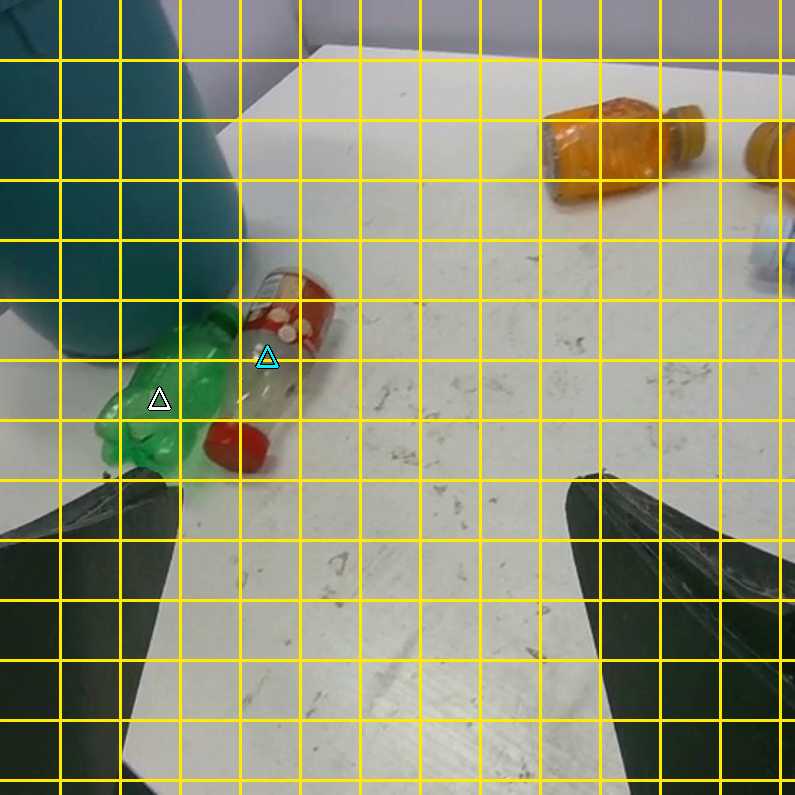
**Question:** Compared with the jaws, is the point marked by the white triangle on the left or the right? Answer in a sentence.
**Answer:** To bring the tool in line with the point marked by the white triangle, nudge it left.

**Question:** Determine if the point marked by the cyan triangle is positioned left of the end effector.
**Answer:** Yes

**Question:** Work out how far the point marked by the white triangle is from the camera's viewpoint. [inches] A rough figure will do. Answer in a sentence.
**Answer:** The point marked by the white triangle is at a depth of 18 inches.

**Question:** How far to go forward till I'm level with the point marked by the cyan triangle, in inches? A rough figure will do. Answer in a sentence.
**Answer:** To be level with the point marked by the cyan triangle, the gripper must still advance 10 inches.

